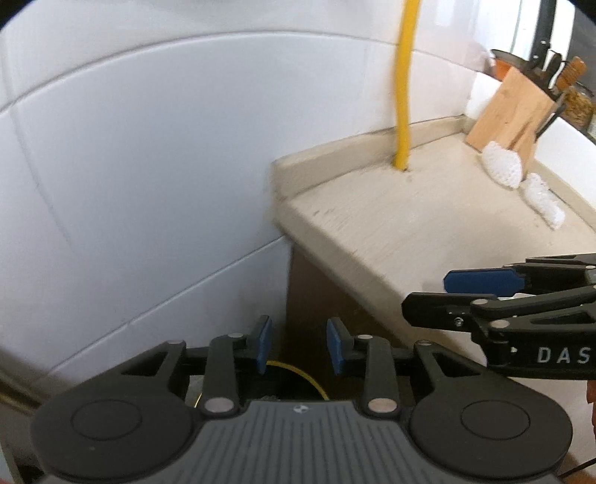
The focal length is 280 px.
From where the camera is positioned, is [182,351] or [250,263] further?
[250,263]

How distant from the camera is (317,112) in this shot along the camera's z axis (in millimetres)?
261

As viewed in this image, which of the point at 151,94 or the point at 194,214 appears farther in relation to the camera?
the point at 194,214

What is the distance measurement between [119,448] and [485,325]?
0.128 m

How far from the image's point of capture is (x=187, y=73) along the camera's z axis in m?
0.151

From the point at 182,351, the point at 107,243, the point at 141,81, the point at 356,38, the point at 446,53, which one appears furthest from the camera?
the point at 446,53

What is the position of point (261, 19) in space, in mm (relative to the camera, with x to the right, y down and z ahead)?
(-30, -182, 152)

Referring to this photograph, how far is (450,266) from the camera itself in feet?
0.800

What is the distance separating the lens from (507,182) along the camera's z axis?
0.369 metres

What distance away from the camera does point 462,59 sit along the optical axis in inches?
14.77

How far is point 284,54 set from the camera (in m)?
0.189

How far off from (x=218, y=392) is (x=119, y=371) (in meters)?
0.033

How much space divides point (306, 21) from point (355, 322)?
324 millimetres

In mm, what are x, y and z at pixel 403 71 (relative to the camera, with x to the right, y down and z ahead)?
(130, -233, 274)

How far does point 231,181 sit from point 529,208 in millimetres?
473

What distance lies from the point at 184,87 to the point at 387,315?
25.1cm

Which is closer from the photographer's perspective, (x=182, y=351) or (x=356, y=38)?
(x=182, y=351)

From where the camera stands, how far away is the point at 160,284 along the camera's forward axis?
0.850 feet

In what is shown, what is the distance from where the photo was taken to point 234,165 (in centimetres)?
23.7

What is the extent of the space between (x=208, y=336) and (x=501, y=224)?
44.2 cm

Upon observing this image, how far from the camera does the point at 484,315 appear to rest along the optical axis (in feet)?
0.331

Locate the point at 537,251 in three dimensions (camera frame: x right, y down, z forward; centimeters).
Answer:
(32.4, -0.7, 27.7)

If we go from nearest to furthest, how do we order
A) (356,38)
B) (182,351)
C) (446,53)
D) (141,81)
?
(182,351) < (141,81) < (356,38) < (446,53)
